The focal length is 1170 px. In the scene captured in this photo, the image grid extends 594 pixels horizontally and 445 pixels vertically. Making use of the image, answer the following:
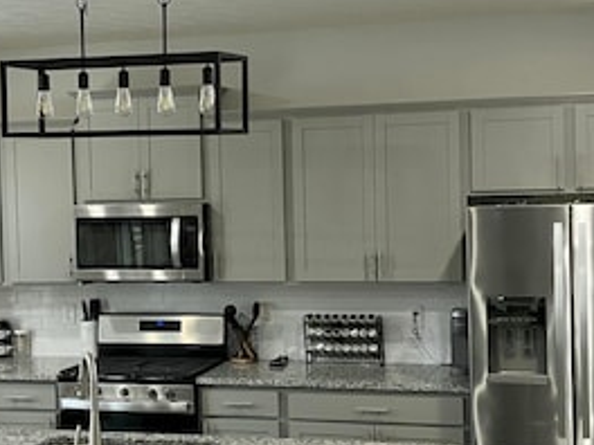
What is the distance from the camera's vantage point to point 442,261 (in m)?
5.71

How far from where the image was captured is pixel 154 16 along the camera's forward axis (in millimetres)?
5471

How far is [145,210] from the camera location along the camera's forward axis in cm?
598

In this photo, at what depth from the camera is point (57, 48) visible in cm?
629

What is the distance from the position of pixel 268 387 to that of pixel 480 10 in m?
2.05

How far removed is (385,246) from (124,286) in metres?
1.53

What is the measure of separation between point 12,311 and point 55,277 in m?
0.50

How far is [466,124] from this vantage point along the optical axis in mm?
5630

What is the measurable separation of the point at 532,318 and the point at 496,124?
0.96m

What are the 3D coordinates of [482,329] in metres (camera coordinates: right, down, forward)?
(0.81, 0.47, 5.18)

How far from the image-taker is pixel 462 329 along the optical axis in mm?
5795

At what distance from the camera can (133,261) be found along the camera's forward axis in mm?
6024

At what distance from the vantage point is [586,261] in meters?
5.06

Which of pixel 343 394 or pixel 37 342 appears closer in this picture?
pixel 343 394

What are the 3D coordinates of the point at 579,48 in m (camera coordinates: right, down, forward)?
(1.36, -0.84, 5.78)

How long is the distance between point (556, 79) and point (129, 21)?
210cm

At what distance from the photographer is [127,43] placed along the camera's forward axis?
20.5 feet

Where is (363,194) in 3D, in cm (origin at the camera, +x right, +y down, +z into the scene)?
(32, -14, 578)

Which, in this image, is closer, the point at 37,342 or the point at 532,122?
the point at 532,122

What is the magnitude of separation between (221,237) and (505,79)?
5.28 feet
